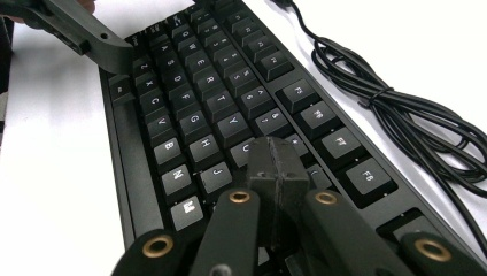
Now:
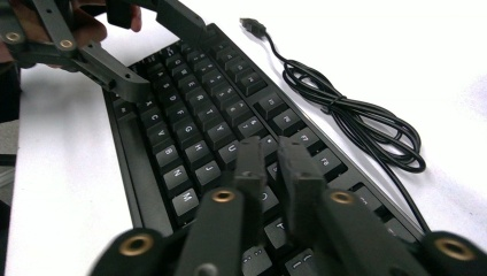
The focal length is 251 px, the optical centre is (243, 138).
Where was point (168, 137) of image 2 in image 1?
[169, 127]
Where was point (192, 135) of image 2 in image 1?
[198, 126]
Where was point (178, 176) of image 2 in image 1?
[179, 179]
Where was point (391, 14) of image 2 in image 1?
out of view
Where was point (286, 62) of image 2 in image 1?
[317, 40]
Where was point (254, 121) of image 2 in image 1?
[276, 114]
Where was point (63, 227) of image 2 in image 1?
[47, 224]
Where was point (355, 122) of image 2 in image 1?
[404, 122]
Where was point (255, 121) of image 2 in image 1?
[278, 114]
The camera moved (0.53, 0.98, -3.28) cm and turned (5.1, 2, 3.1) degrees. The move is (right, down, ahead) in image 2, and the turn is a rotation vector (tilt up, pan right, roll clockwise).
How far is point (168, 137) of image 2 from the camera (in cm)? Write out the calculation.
Match in image 1: (169, 127)
Lens distortion: small
Corrected for the turn = (169, 127) rotated by (-5.1, -2, -3.1) degrees = (159, 154)
Shift in y = 154 − 137 = 17 px
Pixels from centre = 154 − 138 = 16 px
Depth = (focal length × move down − pixels from centre × move ahead) / shift = (251 × 0.98 − 16 × (-3.28)) / 17 = (245.98 − (-52.48)) / 17 = 298.46 / 17 = 17.6 cm
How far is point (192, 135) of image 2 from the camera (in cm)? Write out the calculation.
Match in image 1: (198, 126)
Lens distortion: small
Corrected for the turn = (198, 126) rotated by (-5.1, -2, -3.1) degrees = (189, 151)
Shift in y = 151 − 135 = 16 px
Pixels from centre = 151 − 138 = 13 px
Depth = (focal length × move down − pixels from centre × move ahead) / shift = (251 × 0.98 − 13 × (-3.28)) / 16 = (245.98 − (-42.64)) / 16 = 288.62 / 16 = 18.0 cm
